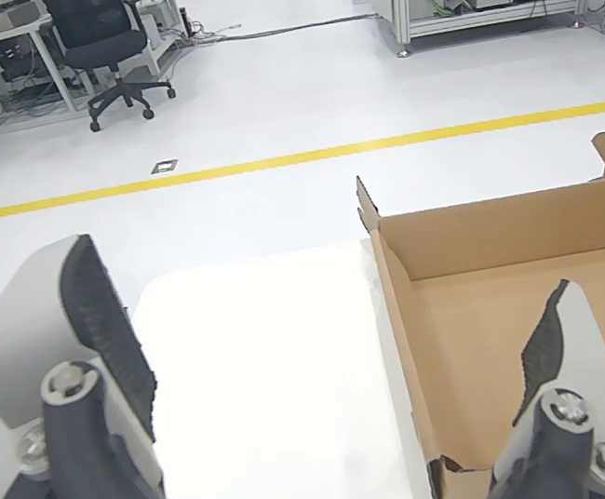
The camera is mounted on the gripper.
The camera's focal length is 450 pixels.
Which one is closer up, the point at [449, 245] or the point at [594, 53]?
the point at [449, 245]
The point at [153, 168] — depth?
7.8 ft
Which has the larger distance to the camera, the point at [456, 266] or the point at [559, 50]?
the point at [559, 50]
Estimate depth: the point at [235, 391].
1.2 ft
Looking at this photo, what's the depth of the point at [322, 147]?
7.1 ft
